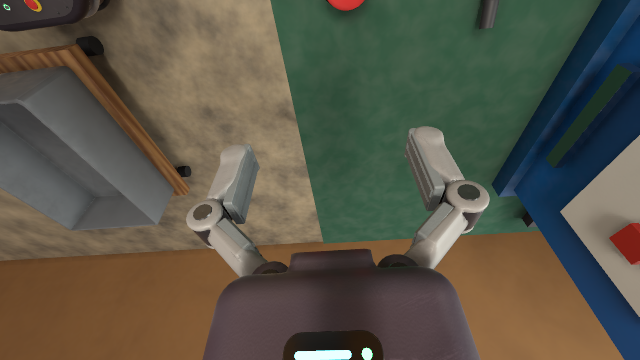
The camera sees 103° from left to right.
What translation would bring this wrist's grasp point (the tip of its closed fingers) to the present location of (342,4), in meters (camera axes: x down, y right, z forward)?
(-0.263, 0.032, 0.286)

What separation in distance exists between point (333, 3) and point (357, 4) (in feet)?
0.13

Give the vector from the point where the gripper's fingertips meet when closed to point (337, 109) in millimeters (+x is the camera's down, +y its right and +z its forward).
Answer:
(-151, 37, 484)

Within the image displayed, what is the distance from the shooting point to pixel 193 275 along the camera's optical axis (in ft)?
8.62

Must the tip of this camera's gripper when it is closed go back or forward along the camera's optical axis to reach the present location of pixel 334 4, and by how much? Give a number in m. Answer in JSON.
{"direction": "forward", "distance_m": 0.288}

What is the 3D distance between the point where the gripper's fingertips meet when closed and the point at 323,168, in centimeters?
63.4

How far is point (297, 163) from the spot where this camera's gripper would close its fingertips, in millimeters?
1727

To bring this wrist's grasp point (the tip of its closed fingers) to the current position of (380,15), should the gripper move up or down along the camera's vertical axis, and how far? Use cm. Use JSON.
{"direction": "up", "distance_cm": 28.0}

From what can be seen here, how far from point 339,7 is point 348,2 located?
16 millimetres

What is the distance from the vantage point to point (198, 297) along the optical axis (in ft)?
8.11

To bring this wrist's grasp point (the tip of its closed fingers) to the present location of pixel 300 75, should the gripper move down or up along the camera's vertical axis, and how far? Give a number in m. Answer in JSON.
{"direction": "up", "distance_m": 0.206}

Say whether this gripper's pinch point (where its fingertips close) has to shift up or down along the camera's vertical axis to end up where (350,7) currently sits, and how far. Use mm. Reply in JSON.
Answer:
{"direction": "up", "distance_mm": 262}

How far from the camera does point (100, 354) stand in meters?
2.24

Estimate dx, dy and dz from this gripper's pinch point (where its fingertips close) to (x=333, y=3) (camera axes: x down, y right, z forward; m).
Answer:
(-0.266, 0.017, 0.286)

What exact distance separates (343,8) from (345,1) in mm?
11

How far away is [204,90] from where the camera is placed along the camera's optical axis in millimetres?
1406

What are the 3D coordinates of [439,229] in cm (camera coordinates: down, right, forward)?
(1.5, 3.6, 7.7)

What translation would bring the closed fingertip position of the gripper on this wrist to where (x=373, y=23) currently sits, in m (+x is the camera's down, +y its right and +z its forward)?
(-0.271, 0.094, 0.348)

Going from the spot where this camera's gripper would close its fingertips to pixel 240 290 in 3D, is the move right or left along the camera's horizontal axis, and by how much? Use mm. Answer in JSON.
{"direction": "left", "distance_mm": 23}

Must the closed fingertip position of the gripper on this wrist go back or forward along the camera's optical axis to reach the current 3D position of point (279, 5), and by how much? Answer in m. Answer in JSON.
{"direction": "forward", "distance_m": 0.326}
